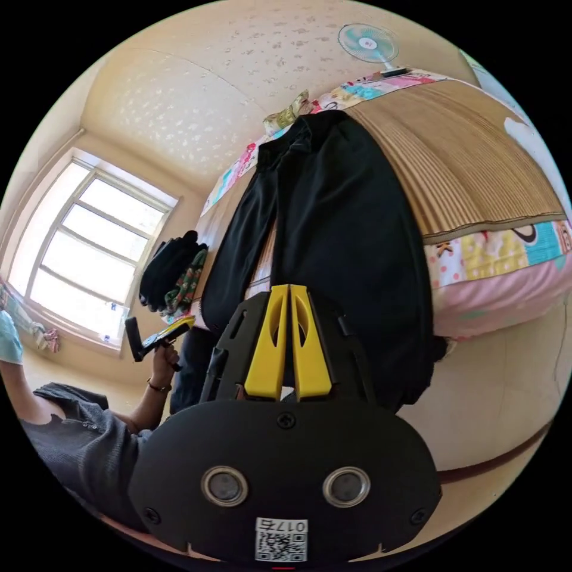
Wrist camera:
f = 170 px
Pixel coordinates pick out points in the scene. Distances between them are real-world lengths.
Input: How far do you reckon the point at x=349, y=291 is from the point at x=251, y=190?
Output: 29.4in
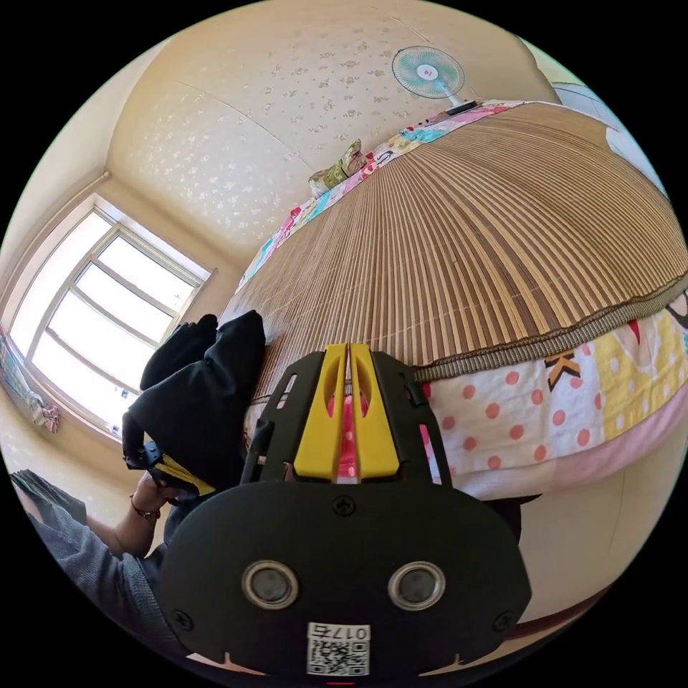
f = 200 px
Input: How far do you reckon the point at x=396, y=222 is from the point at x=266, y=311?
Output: 18.5in
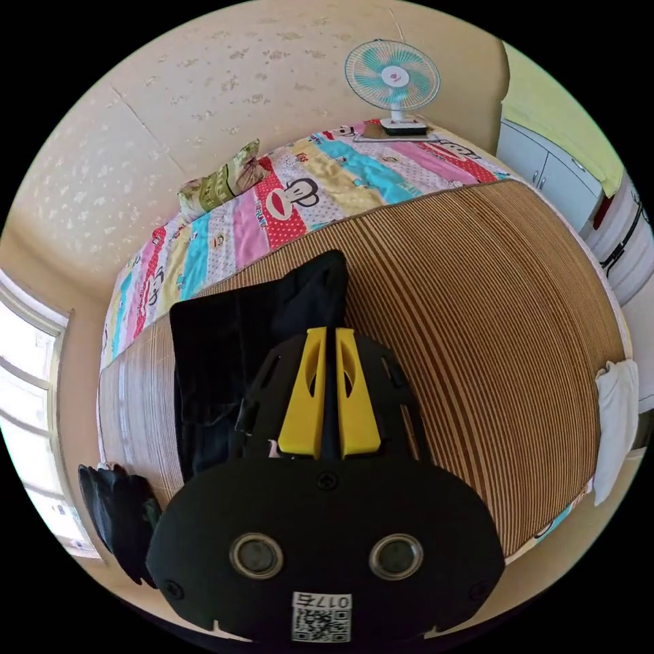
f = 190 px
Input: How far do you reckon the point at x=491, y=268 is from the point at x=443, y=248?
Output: 4.6in
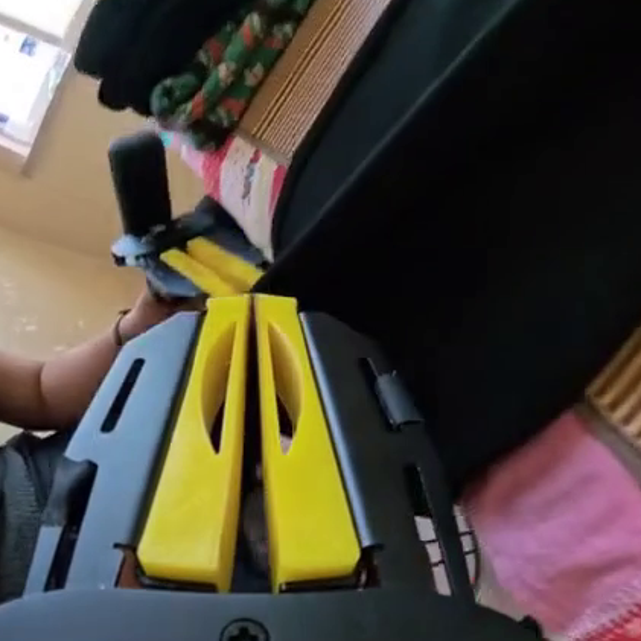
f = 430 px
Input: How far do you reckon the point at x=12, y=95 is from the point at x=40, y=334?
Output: 47.8in
